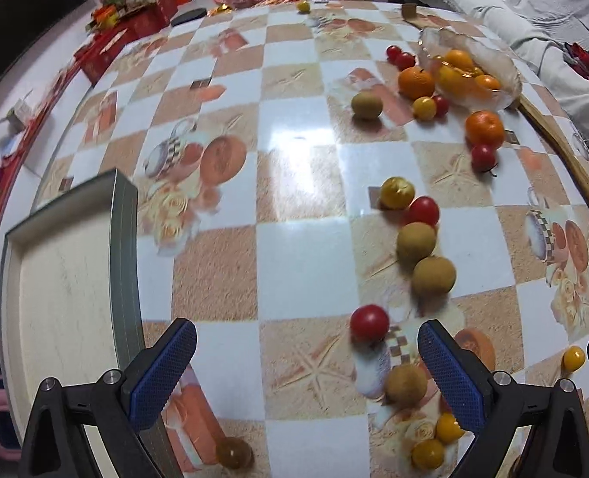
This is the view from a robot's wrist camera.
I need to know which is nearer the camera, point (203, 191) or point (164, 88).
point (203, 191)
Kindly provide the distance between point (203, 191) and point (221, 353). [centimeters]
approx. 12.3 centimeters
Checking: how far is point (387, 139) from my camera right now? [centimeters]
approx. 20.4 centimeters
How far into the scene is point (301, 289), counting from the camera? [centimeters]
approx. 16.7 centimeters
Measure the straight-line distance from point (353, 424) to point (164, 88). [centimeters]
approx. 39.5 centimeters
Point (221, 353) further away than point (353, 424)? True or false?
true
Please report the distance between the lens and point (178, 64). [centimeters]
approx. 29.3 centimeters
